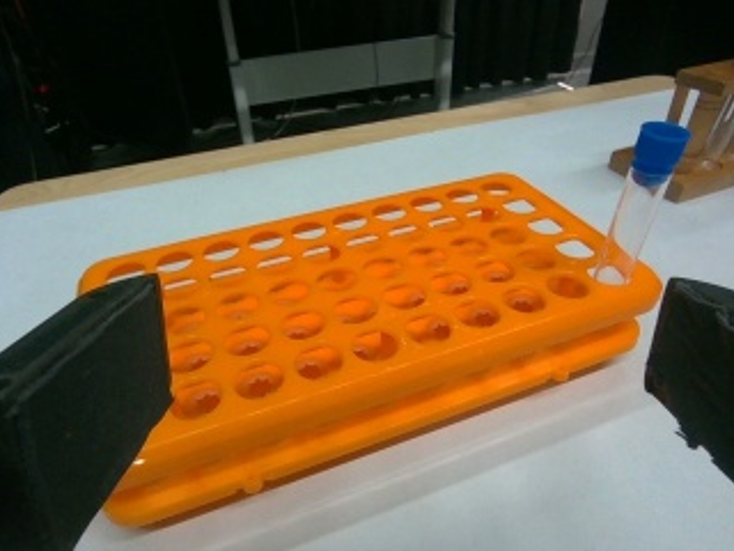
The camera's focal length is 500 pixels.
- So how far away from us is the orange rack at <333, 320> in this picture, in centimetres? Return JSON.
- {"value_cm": 20}
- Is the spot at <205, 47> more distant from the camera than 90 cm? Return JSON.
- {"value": true}
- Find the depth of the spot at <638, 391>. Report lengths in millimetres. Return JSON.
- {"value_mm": 230}
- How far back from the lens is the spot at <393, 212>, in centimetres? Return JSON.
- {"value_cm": 30}
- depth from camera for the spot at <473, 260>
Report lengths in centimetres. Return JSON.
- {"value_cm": 23}
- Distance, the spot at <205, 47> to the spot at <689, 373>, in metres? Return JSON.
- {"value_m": 2.18}
